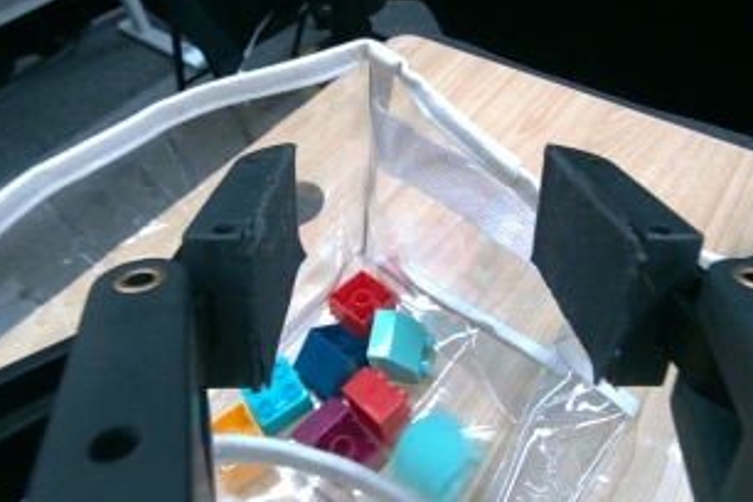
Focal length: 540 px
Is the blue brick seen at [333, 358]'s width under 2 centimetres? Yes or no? No.
